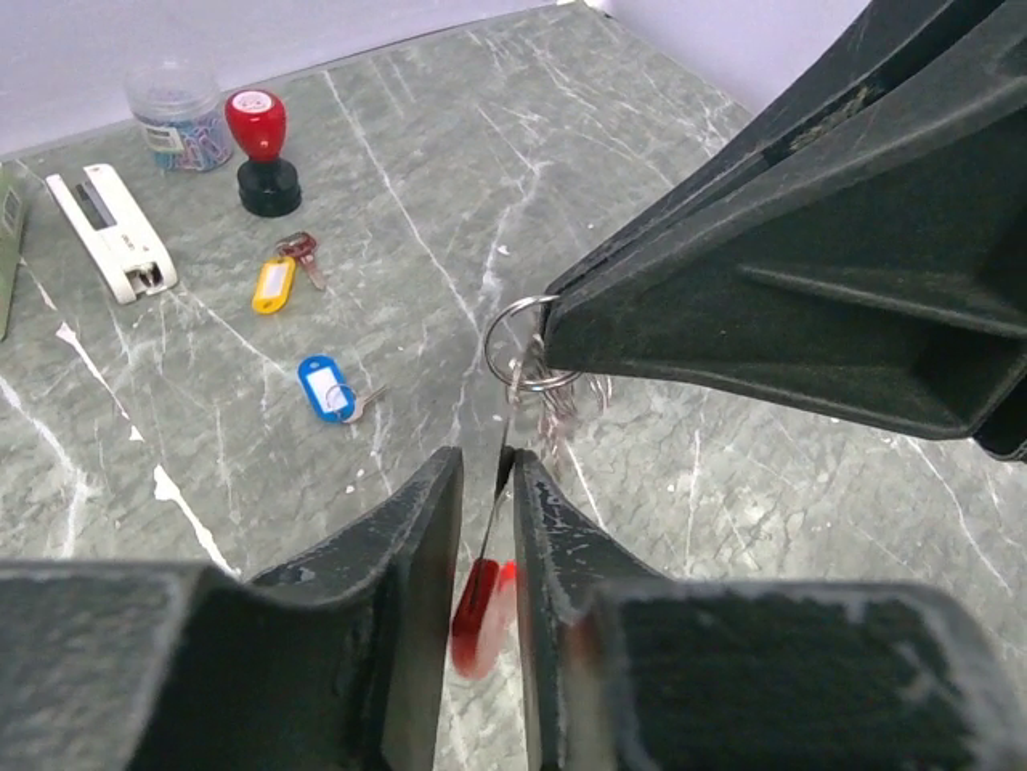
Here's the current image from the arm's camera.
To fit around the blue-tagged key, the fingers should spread 23 mm.
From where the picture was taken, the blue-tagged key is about 356 mm away.
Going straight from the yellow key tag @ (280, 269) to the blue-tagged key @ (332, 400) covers 107 mm.
